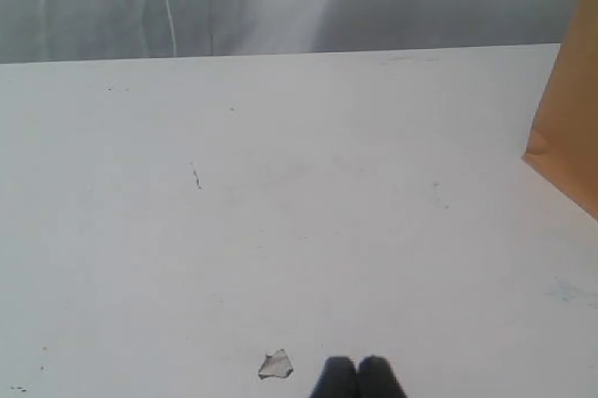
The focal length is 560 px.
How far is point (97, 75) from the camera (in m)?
0.637
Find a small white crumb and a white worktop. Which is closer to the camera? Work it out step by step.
Small white crumb: at (276, 365), depth ≈ 35.3 cm
White worktop: at (215, 228), depth ≈ 45.2 cm
Depths: 35.3 < 45.2
Closer to the camera: small white crumb
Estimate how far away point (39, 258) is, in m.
0.403
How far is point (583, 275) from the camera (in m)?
0.459
